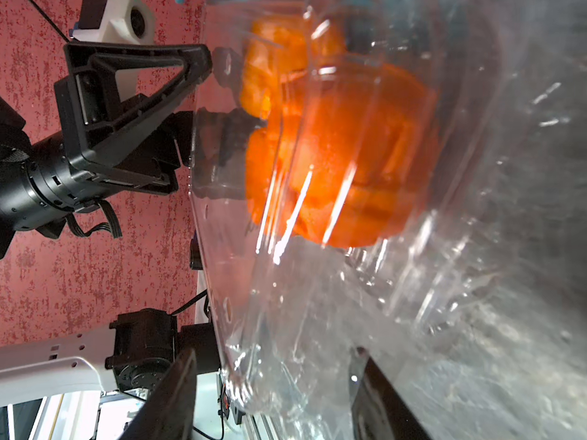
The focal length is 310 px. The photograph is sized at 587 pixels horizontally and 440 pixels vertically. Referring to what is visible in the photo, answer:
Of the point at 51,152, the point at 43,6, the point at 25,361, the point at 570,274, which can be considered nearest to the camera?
the point at 570,274

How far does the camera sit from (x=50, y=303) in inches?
24.93

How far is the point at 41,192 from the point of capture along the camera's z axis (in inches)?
8.68

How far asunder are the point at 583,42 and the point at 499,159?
39mm

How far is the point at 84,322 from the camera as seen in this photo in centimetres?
67.5

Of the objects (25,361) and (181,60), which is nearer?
(181,60)

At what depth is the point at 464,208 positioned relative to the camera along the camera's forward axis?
0.137 metres

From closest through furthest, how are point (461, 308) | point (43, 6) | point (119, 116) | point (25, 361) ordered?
point (461, 308), point (119, 116), point (25, 361), point (43, 6)

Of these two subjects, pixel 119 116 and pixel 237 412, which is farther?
pixel 237 412

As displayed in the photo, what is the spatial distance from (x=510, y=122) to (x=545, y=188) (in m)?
0.026

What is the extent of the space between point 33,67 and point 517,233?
2.315 ft

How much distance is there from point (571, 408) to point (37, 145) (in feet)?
1.040

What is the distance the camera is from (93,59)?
0.531ft

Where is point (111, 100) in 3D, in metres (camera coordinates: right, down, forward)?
(-0.105, -0.064, 0.168)

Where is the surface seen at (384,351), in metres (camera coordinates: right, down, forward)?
(0.048, 0.066, 0.182)

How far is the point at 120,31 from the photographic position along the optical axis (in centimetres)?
22.1

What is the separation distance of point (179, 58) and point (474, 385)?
0.202 meters

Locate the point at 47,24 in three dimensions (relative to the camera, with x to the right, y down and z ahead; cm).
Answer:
(-43.1, -31.8, 48.9)

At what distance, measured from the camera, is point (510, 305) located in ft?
0.401

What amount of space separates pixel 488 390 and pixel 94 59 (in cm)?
23.8

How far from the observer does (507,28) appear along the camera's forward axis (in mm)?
118

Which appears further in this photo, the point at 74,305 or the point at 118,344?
the point at 74,305

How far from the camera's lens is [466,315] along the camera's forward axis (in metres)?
0.138
